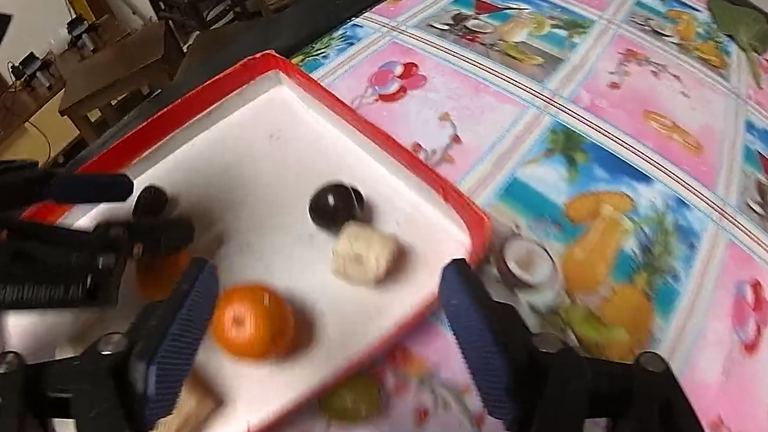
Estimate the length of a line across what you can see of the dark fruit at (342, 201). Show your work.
Physical span ≈ 2.7 cm
Edge pixels: (312, 219), (360, 192)
Apparent span = √((360 − 312)² + (219 − 192)²) = 55 px
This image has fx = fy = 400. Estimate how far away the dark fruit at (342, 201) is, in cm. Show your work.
Depth = focal length × physical span / apparent span = 400 × 2.7 / 55 = 19.6 cm
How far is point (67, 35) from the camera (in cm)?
147.3
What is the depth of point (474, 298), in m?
0.084
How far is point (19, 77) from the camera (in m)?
1.404
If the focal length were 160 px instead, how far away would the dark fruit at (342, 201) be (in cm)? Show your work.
Depth = focal length × physical span / apparent span = 160 × 2.7 / 55 = 7.9 cm
